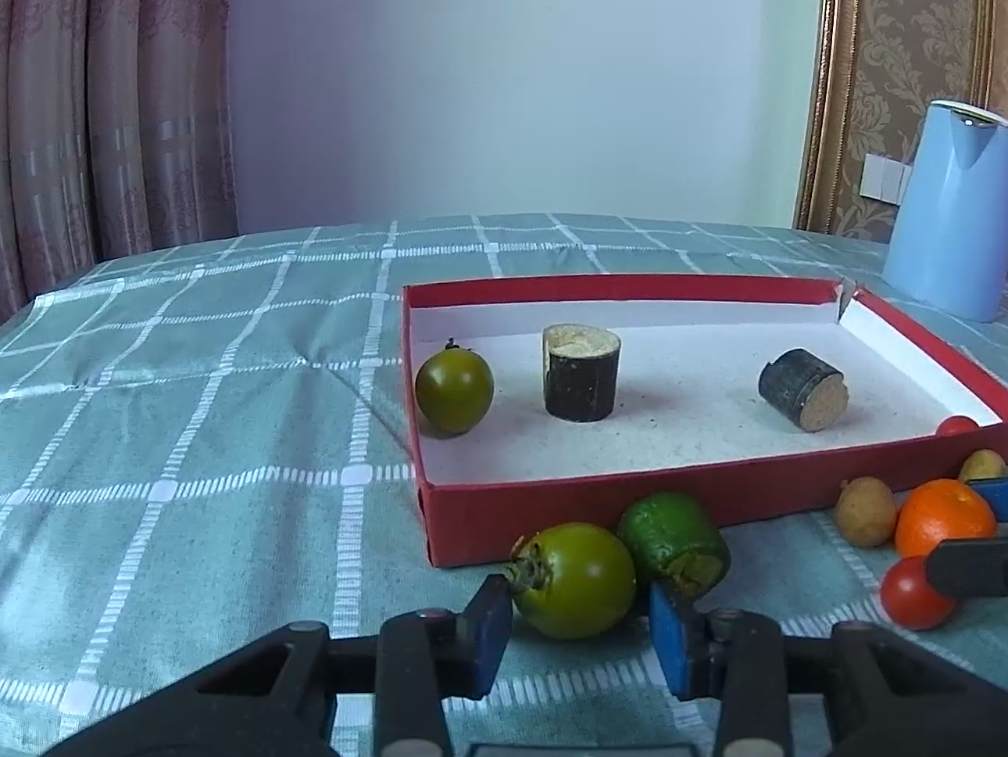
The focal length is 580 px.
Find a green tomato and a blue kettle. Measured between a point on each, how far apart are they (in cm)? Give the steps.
Green tomato: at (452, 392), depth ≈ 23.4 cm
Blue kettle: at (957, 208), depth ≈ 48.5 cm
Difference in the image plane ≈ 50.2 cm
Depth difference = 48.5 − 23.4 = 25.1 cm
Straight-line distance = √(difference in the image plane² + depth difference²) = √(50.2² + 25.1²) = 56.1 cm
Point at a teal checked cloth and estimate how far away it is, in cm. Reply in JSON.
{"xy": [209, 418], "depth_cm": 24.4}
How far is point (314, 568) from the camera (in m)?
0.18
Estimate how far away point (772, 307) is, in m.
0.39
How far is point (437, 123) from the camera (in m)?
1.02
